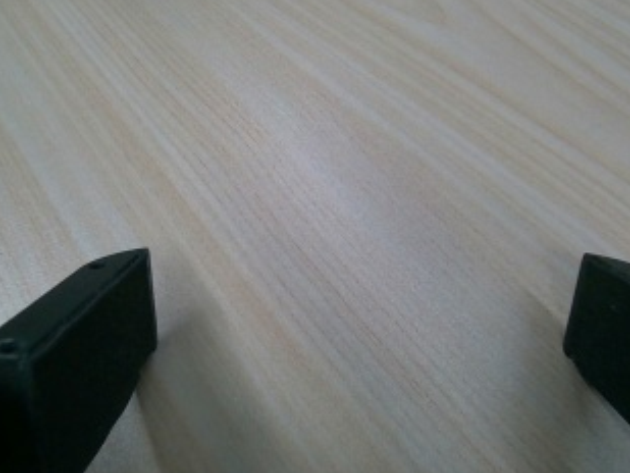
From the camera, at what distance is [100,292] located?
65 millimetres

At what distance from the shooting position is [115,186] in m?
0.118

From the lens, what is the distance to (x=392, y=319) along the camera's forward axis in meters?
0.101

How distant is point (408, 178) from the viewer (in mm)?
119

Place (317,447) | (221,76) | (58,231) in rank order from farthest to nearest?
(221,76) > (58,231) > (317,447)

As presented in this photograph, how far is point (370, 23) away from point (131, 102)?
0.081m

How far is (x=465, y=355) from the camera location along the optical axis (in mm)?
97

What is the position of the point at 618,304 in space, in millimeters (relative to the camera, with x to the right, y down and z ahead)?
(50, 11, 72)

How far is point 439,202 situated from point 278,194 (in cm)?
4.2

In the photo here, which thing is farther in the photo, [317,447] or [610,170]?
[610,170]

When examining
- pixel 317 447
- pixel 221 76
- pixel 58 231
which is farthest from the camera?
pixel 221 76

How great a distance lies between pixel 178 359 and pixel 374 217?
0.058 m

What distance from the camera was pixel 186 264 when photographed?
0.108 meters

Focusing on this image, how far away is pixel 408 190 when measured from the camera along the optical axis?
0.117 meters

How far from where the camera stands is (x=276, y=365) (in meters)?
0.097

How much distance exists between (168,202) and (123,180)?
0.015m

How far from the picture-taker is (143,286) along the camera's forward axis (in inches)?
3.06

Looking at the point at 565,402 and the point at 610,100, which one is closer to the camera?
the point at 565,402

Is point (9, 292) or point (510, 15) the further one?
point (510, 15)

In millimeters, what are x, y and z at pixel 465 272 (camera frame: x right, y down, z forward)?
(36, 9, 106)

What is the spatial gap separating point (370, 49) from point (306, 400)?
0.108m

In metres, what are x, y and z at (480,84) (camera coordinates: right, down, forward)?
(0.050, -0.046, 0.134)

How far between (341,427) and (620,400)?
0.050 meters
